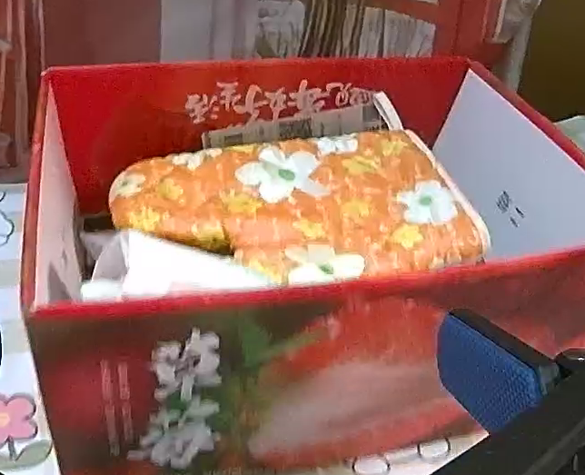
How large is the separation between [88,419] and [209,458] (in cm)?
6.5

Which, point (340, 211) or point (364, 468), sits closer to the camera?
point (364, 468)

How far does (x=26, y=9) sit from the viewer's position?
523mm

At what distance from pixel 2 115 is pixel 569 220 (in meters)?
0.485

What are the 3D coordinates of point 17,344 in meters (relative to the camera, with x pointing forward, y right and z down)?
(0.382, -0.163, 0.068)

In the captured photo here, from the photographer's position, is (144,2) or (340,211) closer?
(340,211)

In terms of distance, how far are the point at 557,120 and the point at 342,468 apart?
600mm

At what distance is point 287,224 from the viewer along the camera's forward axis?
36.9 cm

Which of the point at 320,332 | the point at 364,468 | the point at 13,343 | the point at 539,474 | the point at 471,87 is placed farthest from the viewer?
the point at 471,87

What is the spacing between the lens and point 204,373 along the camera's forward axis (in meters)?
0.270

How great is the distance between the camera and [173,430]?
28.8 cm

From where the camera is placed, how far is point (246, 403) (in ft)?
0.946

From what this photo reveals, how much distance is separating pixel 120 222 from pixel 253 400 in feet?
0.448

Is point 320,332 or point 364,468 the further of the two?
point 364,468

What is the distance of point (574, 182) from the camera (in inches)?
14.82

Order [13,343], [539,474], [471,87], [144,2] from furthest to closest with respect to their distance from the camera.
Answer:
[144,2]
[471,87]
[13,343]
[539,474]

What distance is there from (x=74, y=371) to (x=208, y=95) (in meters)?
0.238

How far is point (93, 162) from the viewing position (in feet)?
1.450

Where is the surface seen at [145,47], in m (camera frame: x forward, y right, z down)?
(0.598, -0.134, -0.174)

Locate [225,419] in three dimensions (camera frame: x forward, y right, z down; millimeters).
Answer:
(291, -28, 80)

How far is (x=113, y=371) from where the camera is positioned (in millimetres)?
257

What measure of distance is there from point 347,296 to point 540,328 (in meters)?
0.115

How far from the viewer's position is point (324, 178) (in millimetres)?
407
